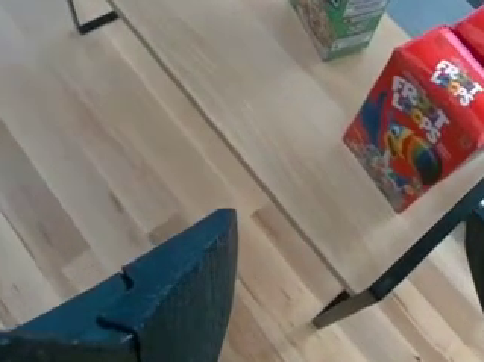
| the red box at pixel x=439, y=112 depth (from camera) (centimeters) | 28 |
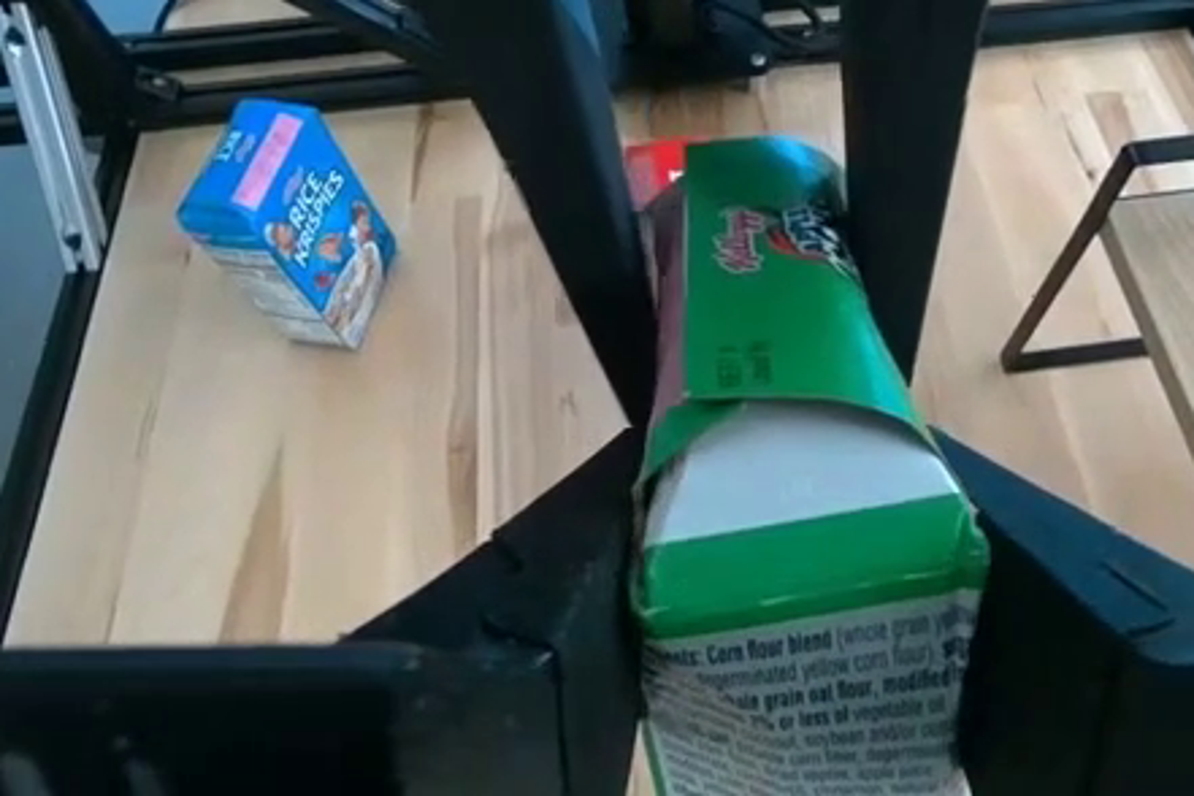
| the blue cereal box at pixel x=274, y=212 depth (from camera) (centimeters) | 41 |
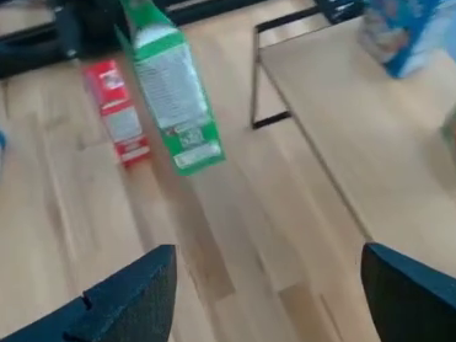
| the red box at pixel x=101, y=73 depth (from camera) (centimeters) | 47 |
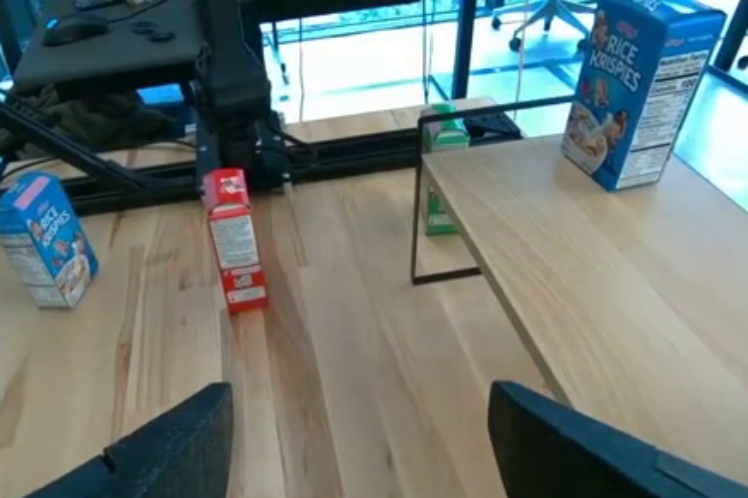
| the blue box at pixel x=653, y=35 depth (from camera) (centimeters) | 35 |
